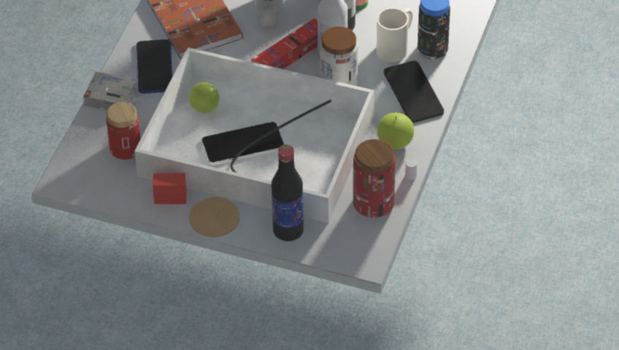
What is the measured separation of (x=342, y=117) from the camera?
4.363 metres

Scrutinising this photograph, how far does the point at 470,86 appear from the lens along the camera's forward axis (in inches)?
220.52

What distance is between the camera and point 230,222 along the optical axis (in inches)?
164.55

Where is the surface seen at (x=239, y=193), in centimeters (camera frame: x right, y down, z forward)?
(-13.8, 3.6, 420.3)

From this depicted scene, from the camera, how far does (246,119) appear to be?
436.0cm

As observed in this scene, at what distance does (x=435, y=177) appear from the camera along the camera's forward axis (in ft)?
17.698

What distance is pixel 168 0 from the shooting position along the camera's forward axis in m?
4.572

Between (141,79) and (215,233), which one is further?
(141,79)

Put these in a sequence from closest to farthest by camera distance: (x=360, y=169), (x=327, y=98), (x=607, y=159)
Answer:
(x=360, y=169) → (x=327, y=98) → (x=607, y=159)

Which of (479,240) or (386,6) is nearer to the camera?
(386,6)

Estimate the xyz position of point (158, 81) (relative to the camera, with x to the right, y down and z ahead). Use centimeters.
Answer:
(-31.3, -19.4, 442.8)

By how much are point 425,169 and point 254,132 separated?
35.6 centimetres

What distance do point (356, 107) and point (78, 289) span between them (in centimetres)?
112.3

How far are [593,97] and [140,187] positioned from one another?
171.8 cm

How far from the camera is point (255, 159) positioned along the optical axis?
4289mm

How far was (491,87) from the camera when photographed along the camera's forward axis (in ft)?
18.369

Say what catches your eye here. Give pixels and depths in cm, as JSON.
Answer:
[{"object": "box", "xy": [169, 188], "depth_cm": 418.1}, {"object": "coaster", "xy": [214, 216], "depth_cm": 419.0}]

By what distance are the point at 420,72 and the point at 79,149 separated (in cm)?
72.1
